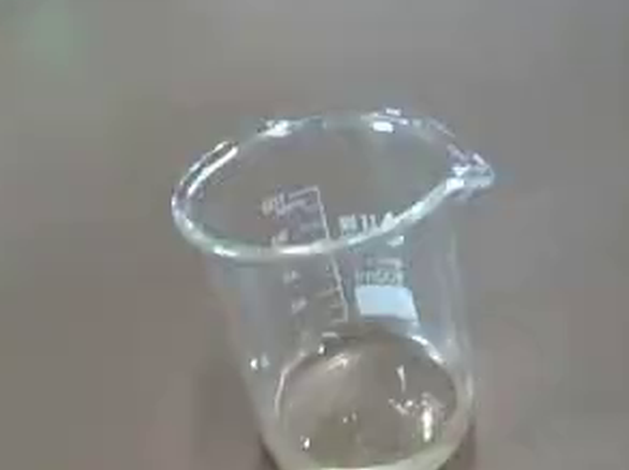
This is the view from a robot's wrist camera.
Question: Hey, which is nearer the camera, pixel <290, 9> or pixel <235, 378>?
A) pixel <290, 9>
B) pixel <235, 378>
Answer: B

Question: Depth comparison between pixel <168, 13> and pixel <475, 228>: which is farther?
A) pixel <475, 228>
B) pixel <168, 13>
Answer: B

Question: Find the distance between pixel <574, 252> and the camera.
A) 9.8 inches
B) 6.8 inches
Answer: A

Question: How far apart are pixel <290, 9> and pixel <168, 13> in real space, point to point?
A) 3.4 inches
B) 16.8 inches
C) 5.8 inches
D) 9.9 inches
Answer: A

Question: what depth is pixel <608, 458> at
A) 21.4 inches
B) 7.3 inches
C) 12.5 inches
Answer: B

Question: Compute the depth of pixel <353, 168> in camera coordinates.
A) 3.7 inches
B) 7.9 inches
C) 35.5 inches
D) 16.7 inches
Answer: B

